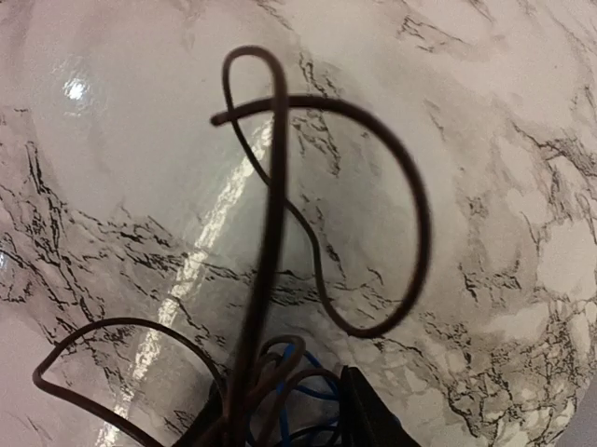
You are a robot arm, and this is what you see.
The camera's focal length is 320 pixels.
### Depth of point (x=395, y=331) from the viewer in metres?
about 0.100 meters

### Report the depth value at point (x=107, y=286). Give it in metres.
about 0.091 meters

### Point (x=395, y=331) is how far from point (x=381, y=142) in metres?
about 0.063 meters

### Depth to point (x=15, y=167), please. Give it in metres.
about 0.088 meters

### How far from the camera would you say point (x=270, y=325) is in metres?
about 0.096 meters

